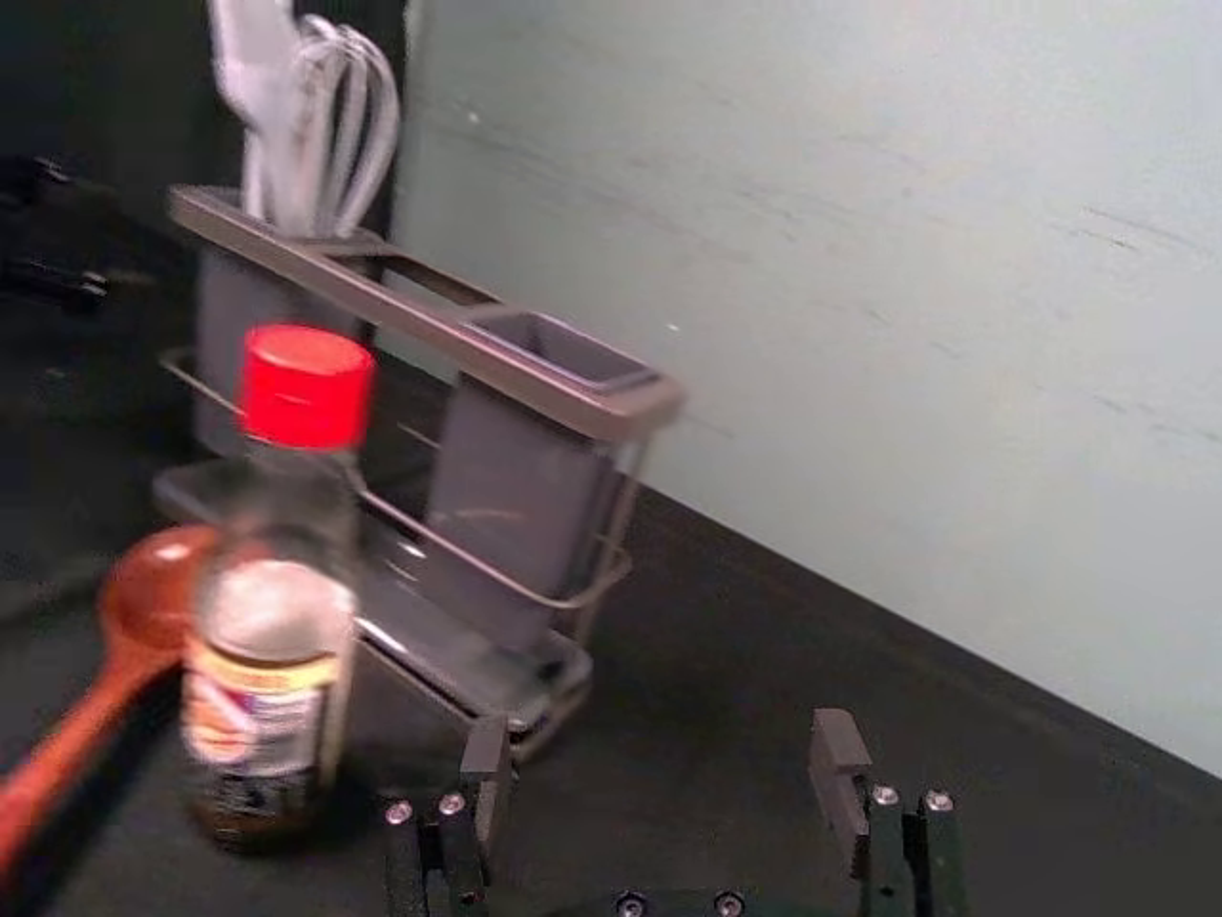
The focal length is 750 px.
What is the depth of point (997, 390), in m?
0.705
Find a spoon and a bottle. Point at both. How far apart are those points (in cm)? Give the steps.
Spoon: at (146, 593), depth ≈ 30.7 cm
Bottle: at (273, 640), depth ≈ 20.3 cm
Gap across the image ≈ 10.0 cm
Depth gap = 30.7 − 20.3 = 10.4 cm
Distance = √(gap across the image² + depth gap²) = √(10.0² + 10.4²) = 14.4 cm
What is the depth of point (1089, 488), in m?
0.691
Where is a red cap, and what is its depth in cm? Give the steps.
Location: (308, 377)
Edges: (243, 382), (367, 392)
Apparent span = √((367 − 243)² + (392 − 382)²) = 124 px
Actual span ≈ 2.9 cm
Depth = focal length × actual span ÷ apparent span = 750 × 2.9 ÷ 124 = 17.5 cm
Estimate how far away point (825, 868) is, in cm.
31.8
